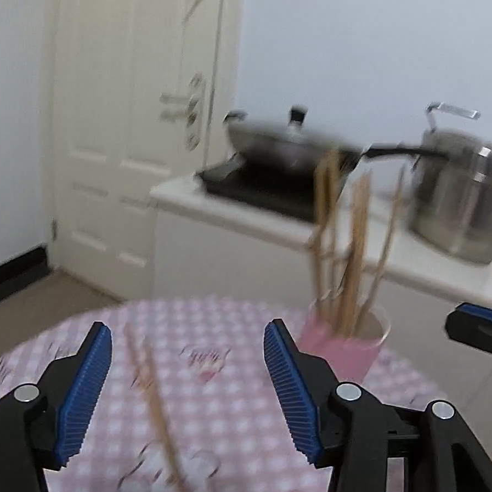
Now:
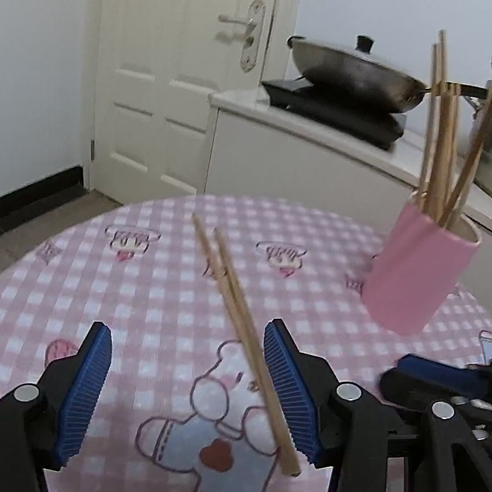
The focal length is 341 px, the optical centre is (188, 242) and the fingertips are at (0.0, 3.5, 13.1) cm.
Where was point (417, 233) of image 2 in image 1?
[323, 336]
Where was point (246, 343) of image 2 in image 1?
[166, 443]
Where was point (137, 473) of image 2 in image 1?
out of view
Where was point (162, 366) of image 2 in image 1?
[95, 467]
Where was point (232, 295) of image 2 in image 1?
[155, 403]
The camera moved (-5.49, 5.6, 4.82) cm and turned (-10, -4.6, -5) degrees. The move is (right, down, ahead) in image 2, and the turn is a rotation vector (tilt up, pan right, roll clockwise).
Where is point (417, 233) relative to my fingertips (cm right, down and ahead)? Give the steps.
Match in image 1: (323, 336)
Lens distortion: too large to triangulate
Depth by eye ~ 22.4 cm
Right of the camera ~ 18.1 cm
Down from the camera ~ -0.7 cm
Offset = (right, down, depth) - fingertips = (18.1, -0.7, 22.4) - (0.0, 3.5, 13.1) = (18.1, -4.2, 9.3) cm
Would closing now pinch that exact spot? no
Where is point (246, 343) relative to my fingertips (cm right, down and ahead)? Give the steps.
Match in image 1: (166, 443)
Lens distortion: too large to triangulate
Depth by eye ~ 24.1 cm
Right of the camera ~ 4.3 cm
Down from the camera ~ 7.5 cm
Offset = (right, down, depth) - fingertips = (4.3, 7.5, 24.1) - (0.0, 3.5, 13.1) = (4.3, 4.0, 11.0) cm
Would closing now pinch that exact spot? no
